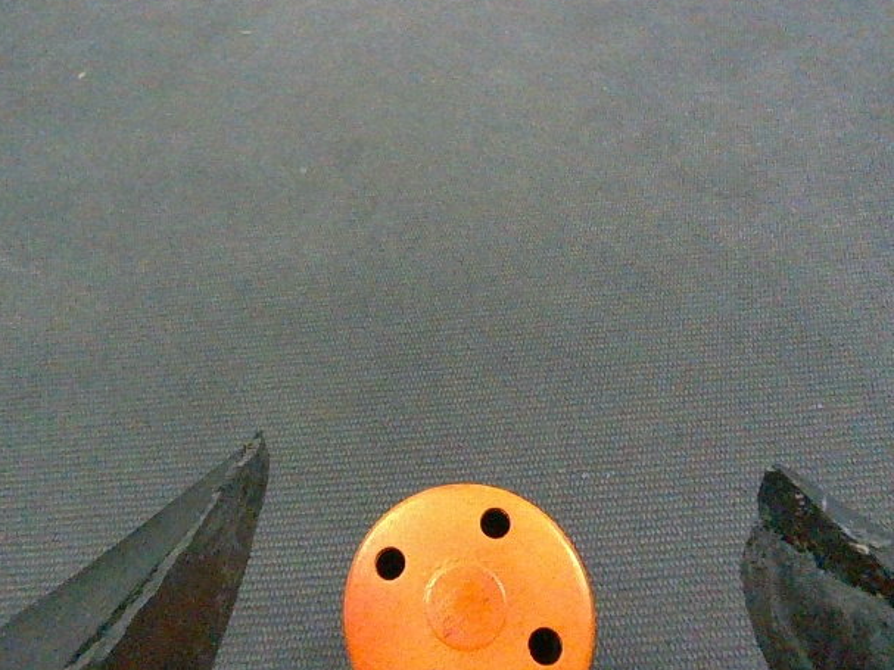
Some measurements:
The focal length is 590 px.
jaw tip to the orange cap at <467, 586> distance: 25 millimeters
